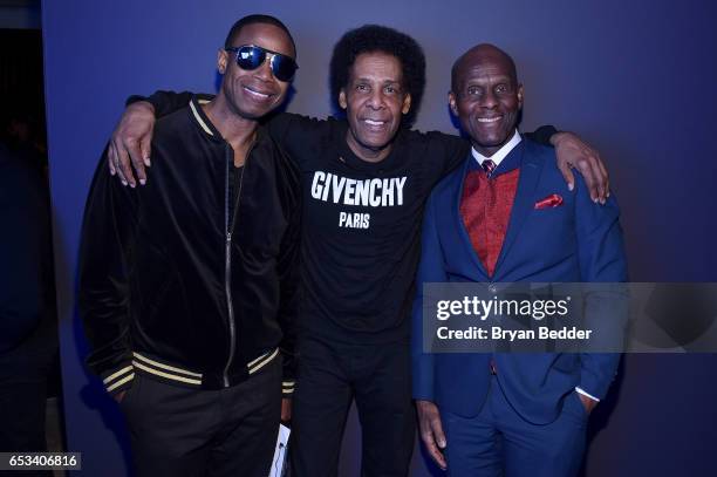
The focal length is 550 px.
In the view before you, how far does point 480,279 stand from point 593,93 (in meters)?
1.49

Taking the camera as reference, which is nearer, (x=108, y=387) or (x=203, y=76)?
(x=108, y=387)

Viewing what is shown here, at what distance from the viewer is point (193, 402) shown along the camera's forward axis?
7.46ft

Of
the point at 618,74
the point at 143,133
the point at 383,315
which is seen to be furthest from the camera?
the point at 618,74

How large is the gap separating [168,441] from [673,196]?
9.91 ft

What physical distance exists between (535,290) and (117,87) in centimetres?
243

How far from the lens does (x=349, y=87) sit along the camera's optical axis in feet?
8.82

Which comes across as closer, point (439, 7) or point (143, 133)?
point (143, 133)

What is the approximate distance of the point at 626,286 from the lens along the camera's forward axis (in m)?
2.37

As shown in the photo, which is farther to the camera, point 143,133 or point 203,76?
point 203,76

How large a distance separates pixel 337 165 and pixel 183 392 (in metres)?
1.23

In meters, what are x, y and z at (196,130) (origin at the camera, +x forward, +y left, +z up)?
(2.29, 0.67, 0.44)

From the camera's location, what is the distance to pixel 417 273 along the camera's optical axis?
2.65 meters

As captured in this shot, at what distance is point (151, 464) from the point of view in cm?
225

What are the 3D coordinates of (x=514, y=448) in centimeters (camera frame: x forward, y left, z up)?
(238, -67, -90)

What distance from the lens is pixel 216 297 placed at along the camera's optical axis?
2287 mm

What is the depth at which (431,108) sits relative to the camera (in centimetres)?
314

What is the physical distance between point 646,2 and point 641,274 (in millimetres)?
1555

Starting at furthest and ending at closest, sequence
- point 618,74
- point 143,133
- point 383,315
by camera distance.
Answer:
point 618,74 → point 383,315 → point 143,133

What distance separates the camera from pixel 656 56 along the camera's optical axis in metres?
3.13

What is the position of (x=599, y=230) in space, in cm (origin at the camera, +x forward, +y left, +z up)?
(232, -101, 3)

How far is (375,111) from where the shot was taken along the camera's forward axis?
2.54 meters

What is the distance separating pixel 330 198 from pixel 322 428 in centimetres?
113
